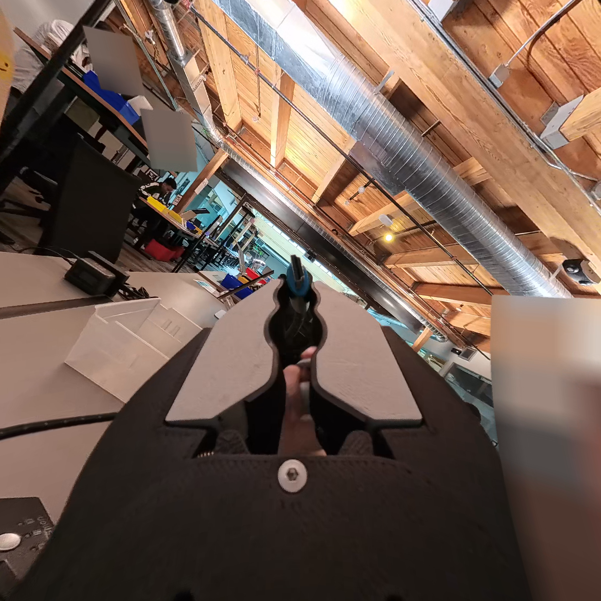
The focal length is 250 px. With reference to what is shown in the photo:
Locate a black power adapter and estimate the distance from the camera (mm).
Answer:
(92,275), 585 mm

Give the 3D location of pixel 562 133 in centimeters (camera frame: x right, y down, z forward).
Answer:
(194.6, -123.9, 187.4)

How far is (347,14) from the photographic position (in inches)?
73.60

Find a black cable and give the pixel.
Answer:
(55, 422)

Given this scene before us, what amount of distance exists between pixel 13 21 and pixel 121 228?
4.760m

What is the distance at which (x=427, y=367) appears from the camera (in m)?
0.079

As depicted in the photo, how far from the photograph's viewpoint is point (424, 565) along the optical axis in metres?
0.039

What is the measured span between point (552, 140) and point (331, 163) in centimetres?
343.3

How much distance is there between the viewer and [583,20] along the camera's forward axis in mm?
1574

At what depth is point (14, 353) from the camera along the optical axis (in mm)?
338

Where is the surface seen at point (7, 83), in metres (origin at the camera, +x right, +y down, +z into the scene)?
(-0.309, -0.229, 0.266)

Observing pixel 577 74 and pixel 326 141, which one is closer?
pixel 577 74

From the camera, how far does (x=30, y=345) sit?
36.5 cm

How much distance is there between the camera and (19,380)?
312 millimetres

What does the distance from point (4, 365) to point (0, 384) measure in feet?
0.116

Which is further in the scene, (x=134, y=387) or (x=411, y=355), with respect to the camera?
(x=134, y=387)

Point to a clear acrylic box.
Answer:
[130,335]

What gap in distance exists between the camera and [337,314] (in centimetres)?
10.3

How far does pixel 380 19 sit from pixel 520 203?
1.861m

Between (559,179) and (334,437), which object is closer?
(334,437)

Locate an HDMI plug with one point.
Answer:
(295, 276)

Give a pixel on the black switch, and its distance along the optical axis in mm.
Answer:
[23, 533], 185 mm
